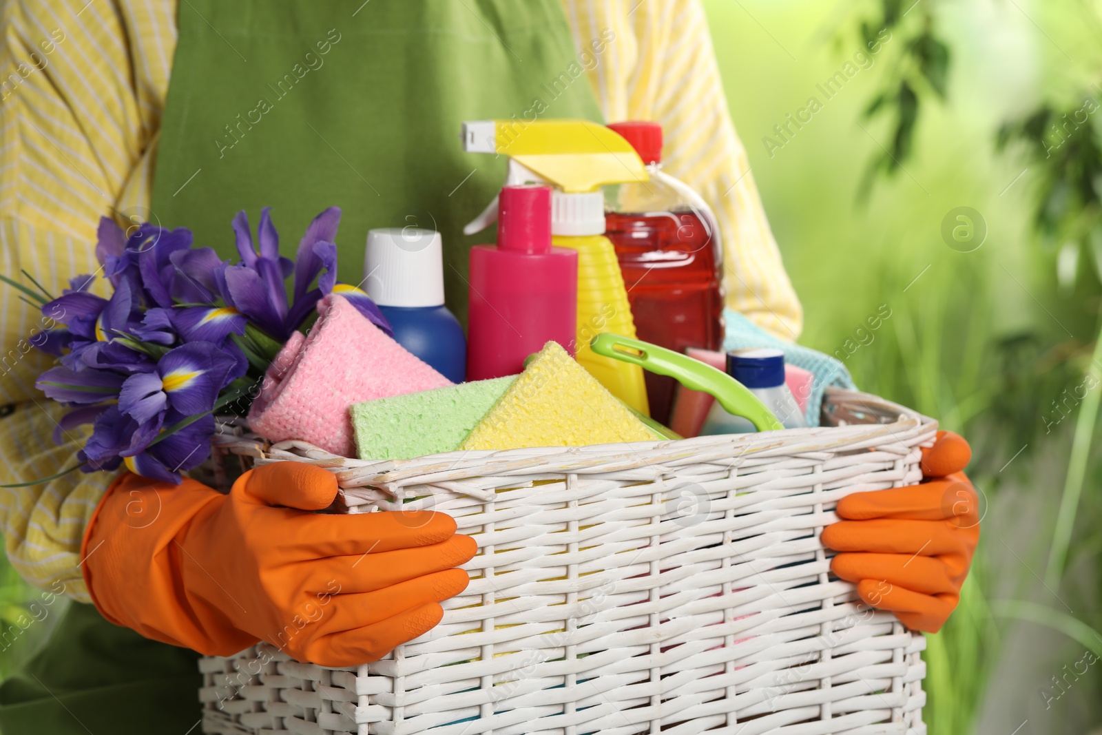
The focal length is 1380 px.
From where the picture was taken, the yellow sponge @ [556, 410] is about 28.5 in away.
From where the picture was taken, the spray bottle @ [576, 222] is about 32.6 in away.
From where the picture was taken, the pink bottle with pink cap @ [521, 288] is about 31.0 in away.
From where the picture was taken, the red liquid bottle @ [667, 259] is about 34.1 in away.
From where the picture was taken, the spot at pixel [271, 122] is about 37.2 in away.
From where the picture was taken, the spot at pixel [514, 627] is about 27.1 in away.
